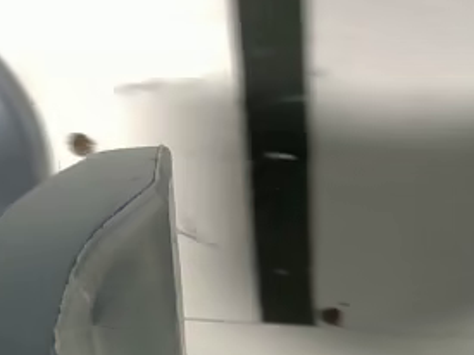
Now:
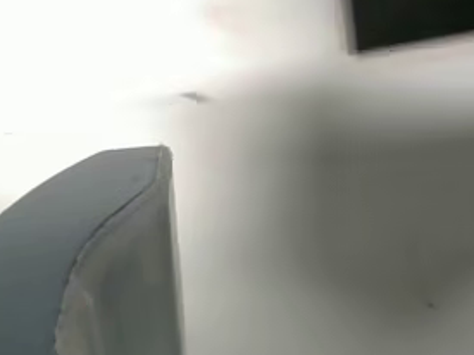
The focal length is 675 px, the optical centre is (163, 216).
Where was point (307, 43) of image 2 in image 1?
out of view
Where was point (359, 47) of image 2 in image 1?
out of view
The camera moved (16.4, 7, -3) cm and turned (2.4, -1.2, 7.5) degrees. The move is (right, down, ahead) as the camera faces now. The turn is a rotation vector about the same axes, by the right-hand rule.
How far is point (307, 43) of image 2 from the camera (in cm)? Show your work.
Same point in image 1: out of view, so can't triangulate
Depth by eye ≈ 21.8 cm
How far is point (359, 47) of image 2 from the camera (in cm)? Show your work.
Same point in image 1: out of view, so can't triangulate
Depth by eye ≈ 21.6 cm
